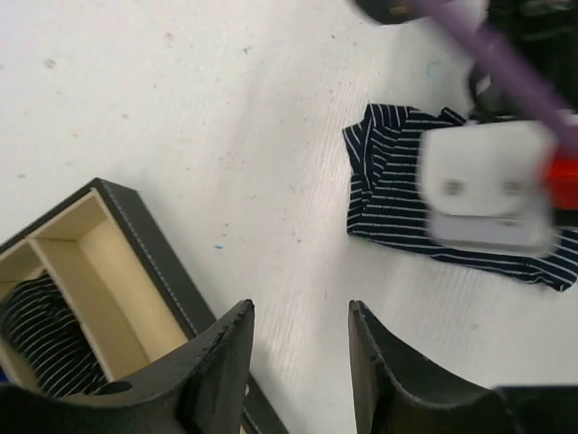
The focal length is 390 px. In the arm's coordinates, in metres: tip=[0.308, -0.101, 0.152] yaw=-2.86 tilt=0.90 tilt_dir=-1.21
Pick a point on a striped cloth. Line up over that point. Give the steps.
Striped cloth: at (388, 209)
Spot straight below the gripper: (330, 284)
Error right in the image ≈ 0.043 m
Error up in the image ≈ 0.056 m
Image right, in the arm's axes = (cos(yaw), sin(yaw)) = (cos(-2.86), sin(-2.86)) = (-0.961, -0.278)
Image up, in the arm's axes = (-sin(yaw), cos(yaw)) = (0.278, -0.961)
Move = error right × image right + error up × image up = 0.043 × (-0.961, -0.278) + 0.056 × (0.278, -0.961) = (-0.026, -0.066) m
Target = tip + move = (0.308, -0.101) + (-0.026, -0.066) = (0.282, -0.167) m
Length of the move = √((-0.026)² + (-0.066)²) = 0.071 m
Lined up before the move (within 0.02 m)? 0.071 ≥ 0.02, so no
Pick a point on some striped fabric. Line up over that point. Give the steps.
Striped fabric: at (41, 327)
Spot straight below the gripper: (330, 284)
Error right in the image ≈ -0.193 m
Error up in the image ≈ -0.029 m
Image right, in the arm's axes = (cos(yaw), sin(yaw)) = (cos(-2.86), sin(-2.86)) = (-0.961, -0.278)
Image up, in the arm's axes = (-sin(yaw), cos(yaw)) = (0.278, -0.961)
Move = error right × image right + error up × image up = -0.193 × (-0.961, -0.278) + (-0.029) × (0.278, -0.961) = (0.177, 0.082) m
Target = tip + move = (0.308, -0.101) + (0.177, 0.082) = (0.485, -0.019) m
Length of the move = √(0.177² + 0.082²) = 0.195 m
Lined up before the move (within 0.02 m)? 0.195 ≥ 0.02, so no
